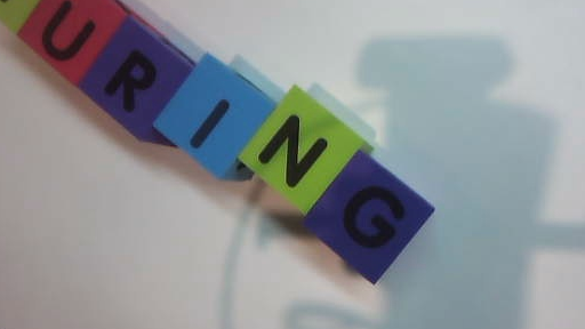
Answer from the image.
Operator: the purple block @ 369,215 how wide
1. 5 cm
2. 10 cm
Robot: 1. 5 cm
Operator: From where this photo was taken, how far away is the light blue block @ 211,118?
1. 28 cm
2. 15 cm
Robot: 1. 28 cm
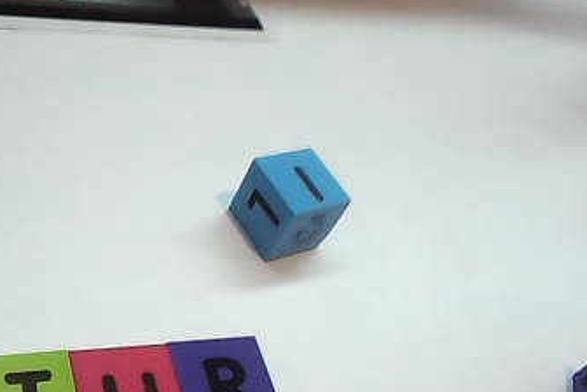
Operator: the blue block @ 287,205 how wide
1. 10 cm
2. 15 cm
3. 5 cm
4. 7 cm
Robot: 4. 7 cm
Operator: From where this photo was taken, how far away is the blue block @ 287,205?
1. 50 cm
2. 99 cm
3. 195 cm
Robot: 1. 50 cm
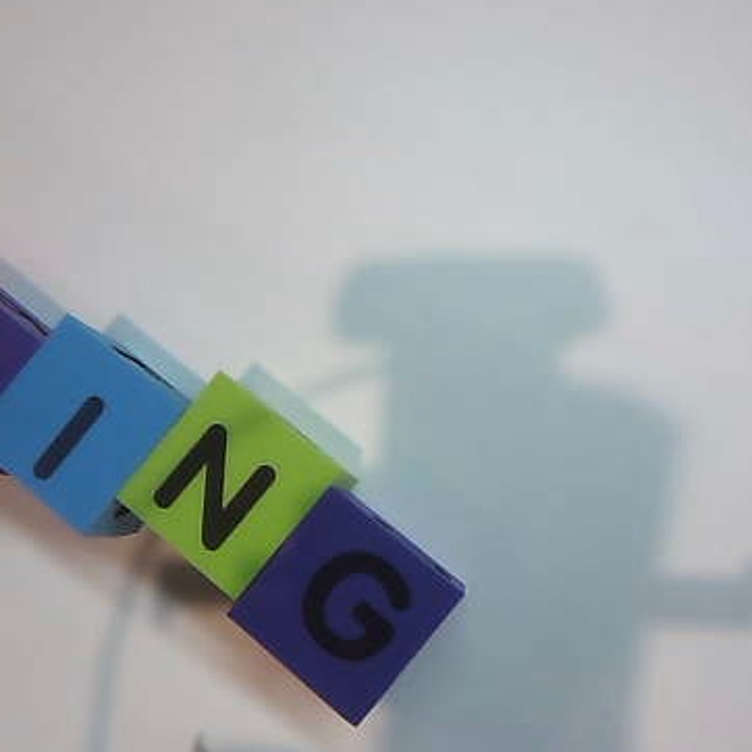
Operator: From where this photo was taken, how far away is the blue block @ 84,414?
1. 29 cm
2. 43 cm
Robot: 1. 29 cm
